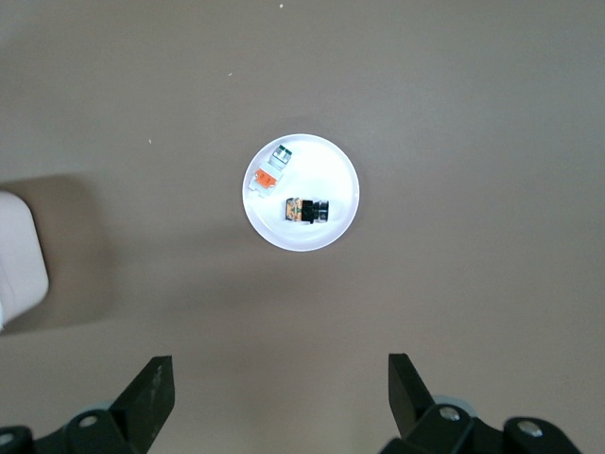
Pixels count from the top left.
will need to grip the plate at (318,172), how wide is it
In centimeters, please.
I'd estimate 18.5 centimeters.
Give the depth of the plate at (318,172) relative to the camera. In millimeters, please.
I'd estimate 584 millimeters.
